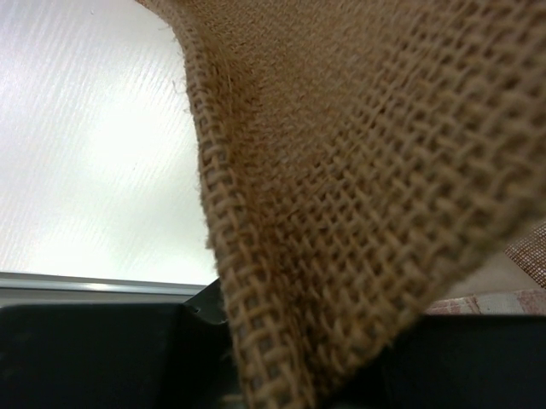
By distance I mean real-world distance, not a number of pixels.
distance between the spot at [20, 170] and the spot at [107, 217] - 2.9 in
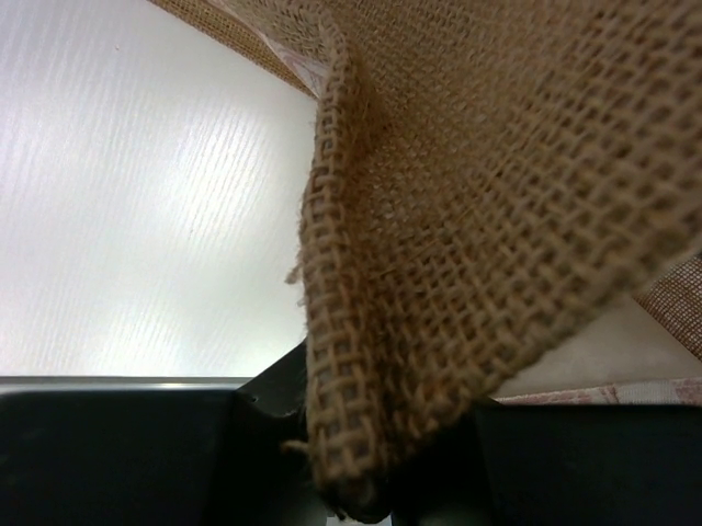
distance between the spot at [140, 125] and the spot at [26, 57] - 2.1 in
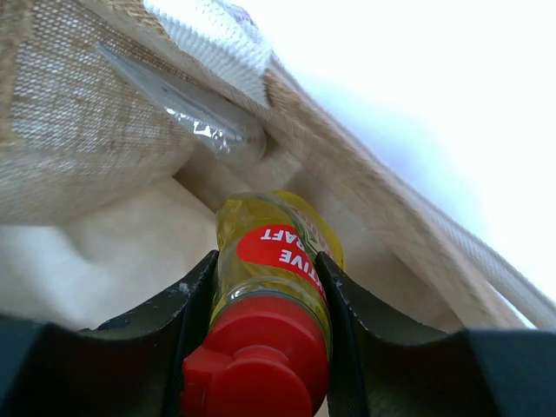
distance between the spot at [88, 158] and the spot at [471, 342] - 7.5 in
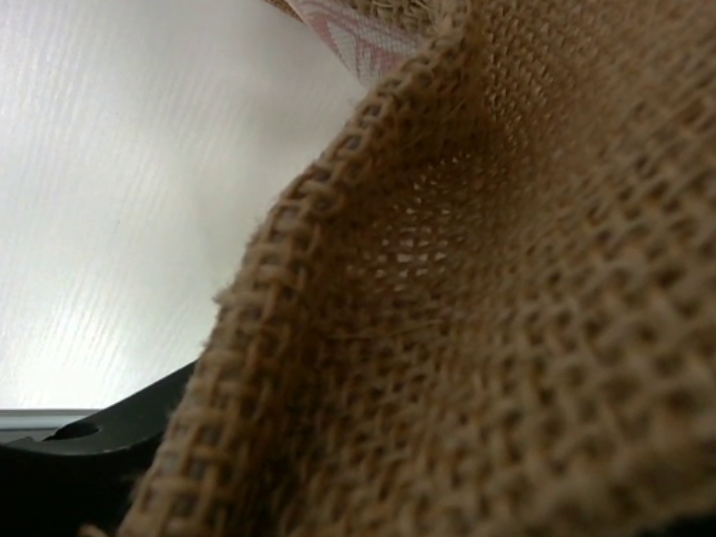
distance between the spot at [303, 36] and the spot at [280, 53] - 0.5 in
